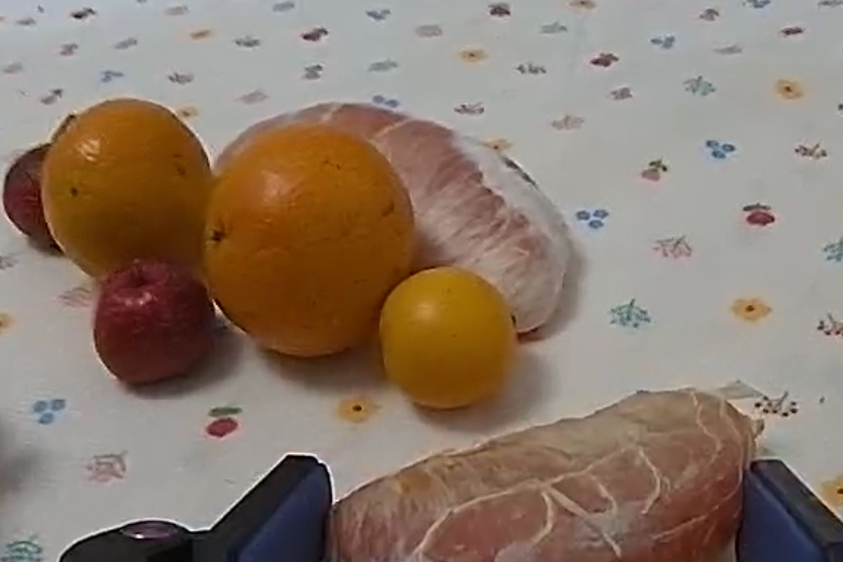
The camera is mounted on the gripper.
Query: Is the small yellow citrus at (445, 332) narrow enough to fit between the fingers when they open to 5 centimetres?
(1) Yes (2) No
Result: 1
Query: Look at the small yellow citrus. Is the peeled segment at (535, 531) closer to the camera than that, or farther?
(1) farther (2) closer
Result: 2
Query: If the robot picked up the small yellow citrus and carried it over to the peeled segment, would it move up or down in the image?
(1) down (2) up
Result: 1
